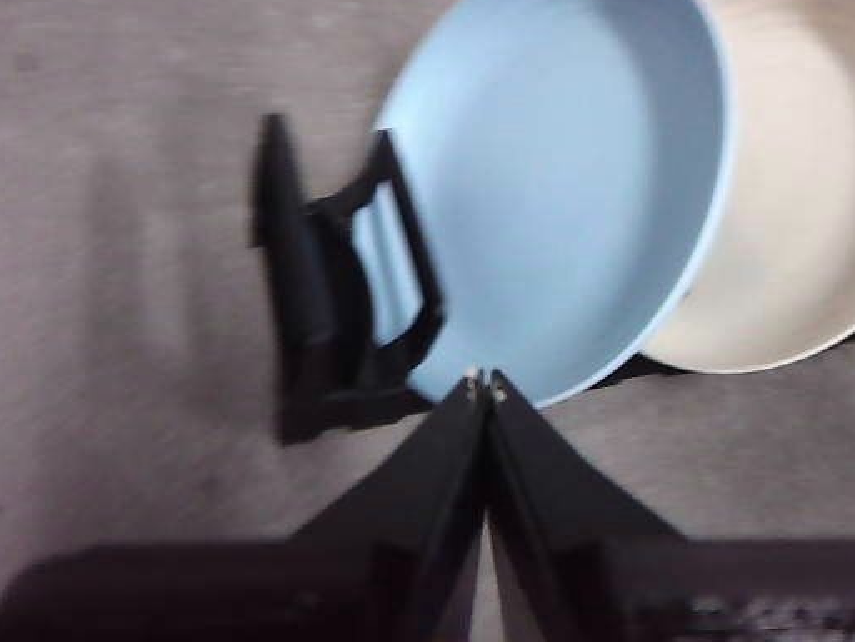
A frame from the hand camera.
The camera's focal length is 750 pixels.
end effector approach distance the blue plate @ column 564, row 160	8.2 inches
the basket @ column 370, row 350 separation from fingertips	Not in the image
